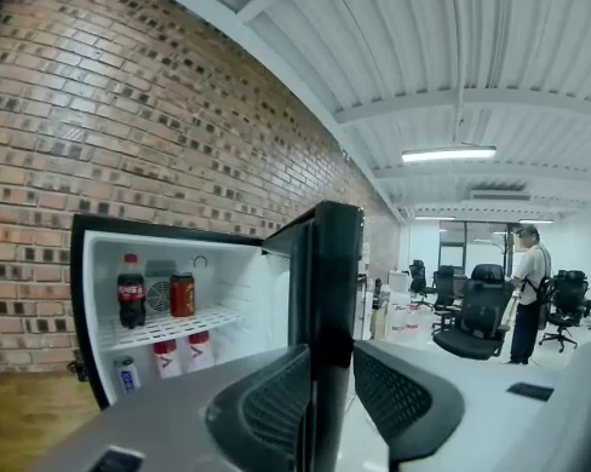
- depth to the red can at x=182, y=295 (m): 0.43
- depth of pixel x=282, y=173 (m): 1.31
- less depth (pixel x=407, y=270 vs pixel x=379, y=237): pixel x=379, y=237
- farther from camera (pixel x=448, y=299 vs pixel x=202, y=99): pixel x=448, y=299
